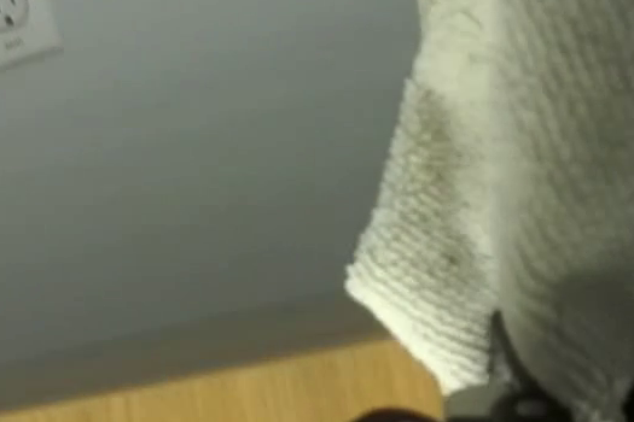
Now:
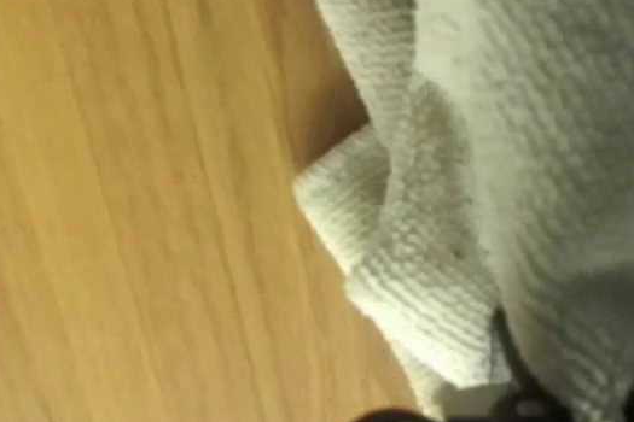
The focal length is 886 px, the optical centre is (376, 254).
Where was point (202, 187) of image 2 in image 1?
out of view
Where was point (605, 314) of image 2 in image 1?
moved
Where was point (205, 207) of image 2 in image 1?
out of view
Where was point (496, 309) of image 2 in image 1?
moved
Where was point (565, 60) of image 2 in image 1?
moved
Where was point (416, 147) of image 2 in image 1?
moved
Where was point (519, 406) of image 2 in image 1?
on the gripper
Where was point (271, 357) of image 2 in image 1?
out of view
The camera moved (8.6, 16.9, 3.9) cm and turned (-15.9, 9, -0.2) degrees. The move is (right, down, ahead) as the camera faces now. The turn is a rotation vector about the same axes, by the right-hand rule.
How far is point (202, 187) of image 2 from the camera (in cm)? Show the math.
Same point in image 1: out of view, so can't triangulate
Depth ≈ 21.2 cm
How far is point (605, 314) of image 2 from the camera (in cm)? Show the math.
Same point in image 1: it moved, so can't triangulate
Depth ≈ 14.3 cm
